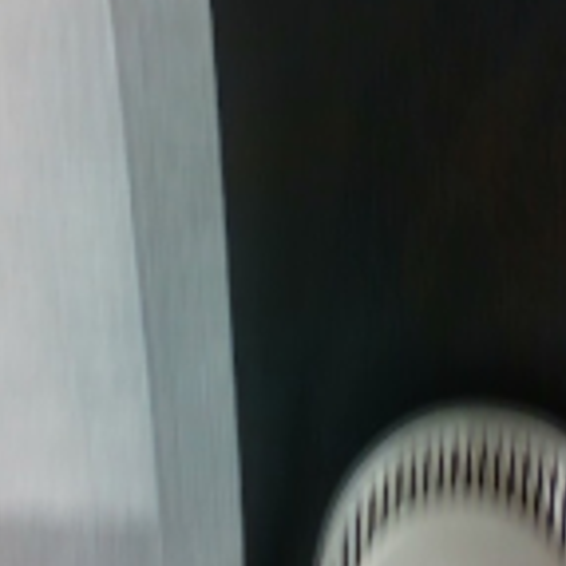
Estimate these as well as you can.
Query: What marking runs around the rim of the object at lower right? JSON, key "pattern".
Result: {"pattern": "a row of narrow dark slots"}
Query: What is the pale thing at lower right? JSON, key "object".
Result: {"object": "a rounded, vented cover or housing"}
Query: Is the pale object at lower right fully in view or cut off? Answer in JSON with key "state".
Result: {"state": "cut off"}
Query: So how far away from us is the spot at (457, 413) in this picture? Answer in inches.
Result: ~16.1 inches
